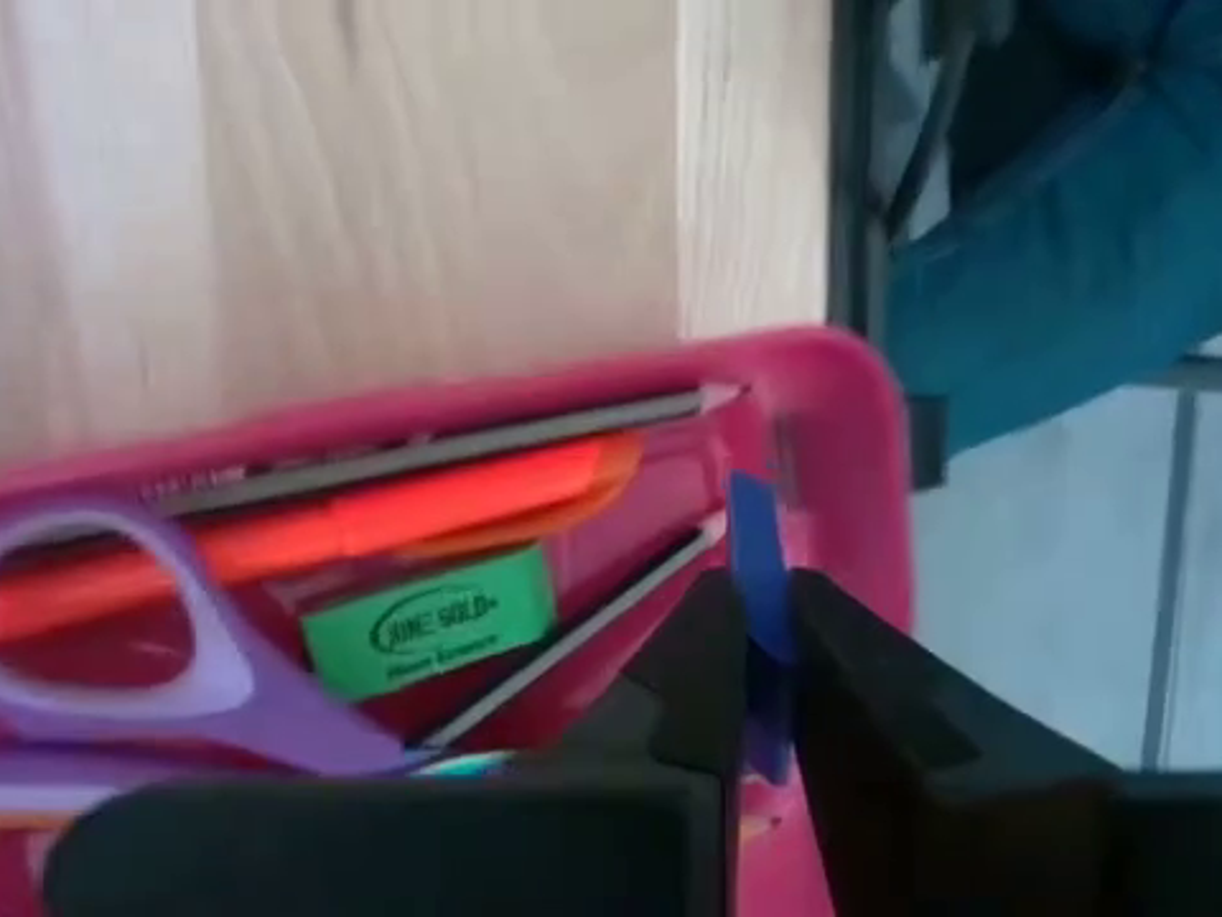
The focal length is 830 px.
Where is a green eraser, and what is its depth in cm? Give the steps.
Location: (411, 632)
Endpoints: (315, 663), (551, 590)
Size in pixels = √((551 - 315)² + (663 - 590)²) = 247 px
True size ≈ 4.7 cm
Depth = focal length · true size / size in pixels = 830 · 4.7 / 247 = 15.8 cm
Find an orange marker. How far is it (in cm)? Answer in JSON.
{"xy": [388, 518], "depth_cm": 15.3}
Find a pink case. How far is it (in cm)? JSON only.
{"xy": [813, 431], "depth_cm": 19.2}
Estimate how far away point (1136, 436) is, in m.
1.666
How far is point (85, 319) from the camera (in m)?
0.137
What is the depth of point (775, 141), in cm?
20.1
